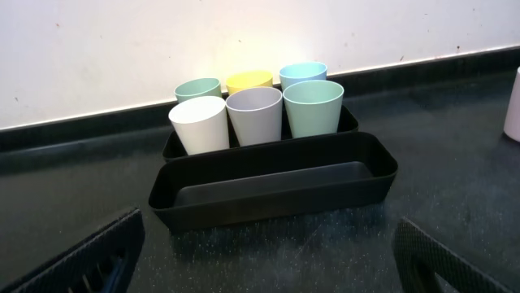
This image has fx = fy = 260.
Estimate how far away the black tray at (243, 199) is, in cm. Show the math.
Physical size ≈ 31.0 cm
Opposite edges: (149, 197), (396, 162)
Size in the image = √((396 − 149)² + (197 − 162)²) = 249 px
Depth = focal length × physical size / size in the image = 260 × 31.0 / 249 = 32.4 cm
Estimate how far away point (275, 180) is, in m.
0.389
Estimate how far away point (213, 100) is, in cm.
43.2
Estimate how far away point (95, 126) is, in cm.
61.0
